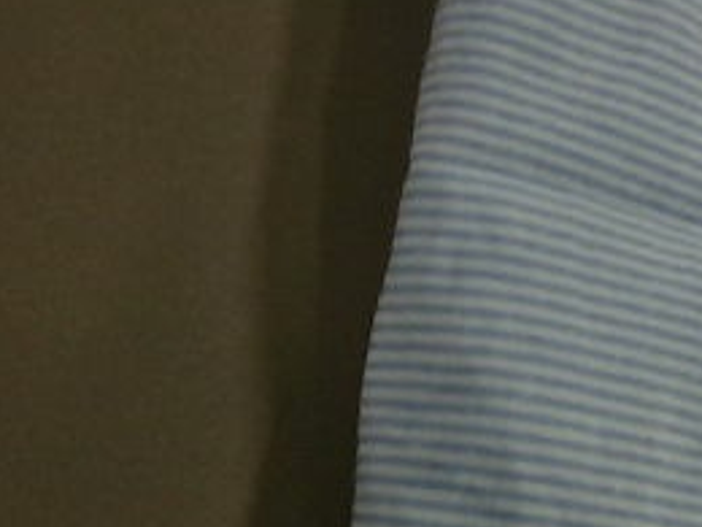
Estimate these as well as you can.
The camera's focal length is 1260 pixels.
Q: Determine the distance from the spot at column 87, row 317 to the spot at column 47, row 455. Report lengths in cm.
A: About 1.8 centimetres apart.
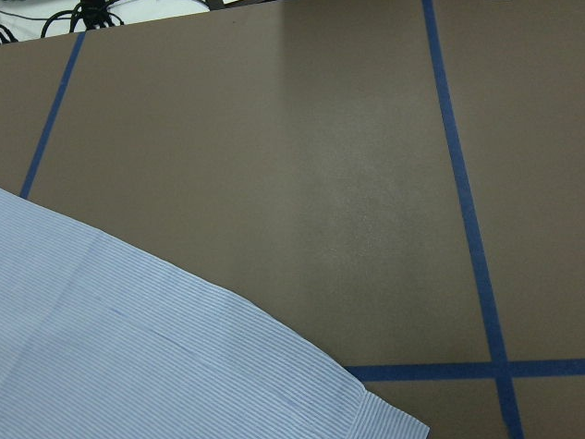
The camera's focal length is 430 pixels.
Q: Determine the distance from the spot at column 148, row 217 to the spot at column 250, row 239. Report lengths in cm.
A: About 9.7 centimetres apart.
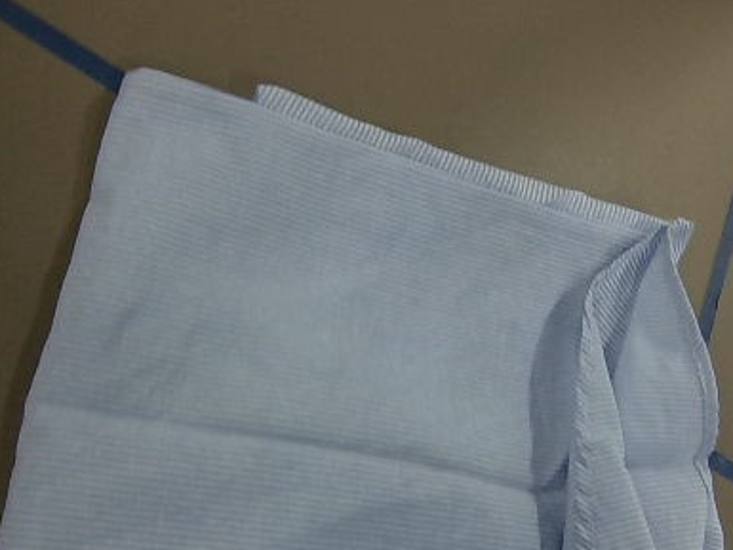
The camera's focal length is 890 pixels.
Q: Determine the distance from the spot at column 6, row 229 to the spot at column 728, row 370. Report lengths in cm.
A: About 35.3 centimetres apart.
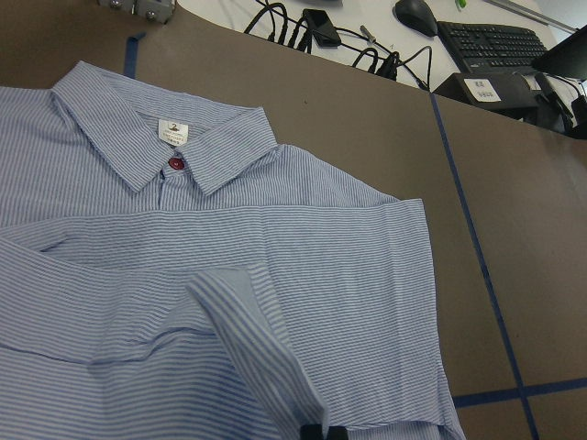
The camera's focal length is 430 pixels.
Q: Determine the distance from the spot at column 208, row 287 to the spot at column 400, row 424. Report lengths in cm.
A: About 24.6 centimetres apart.
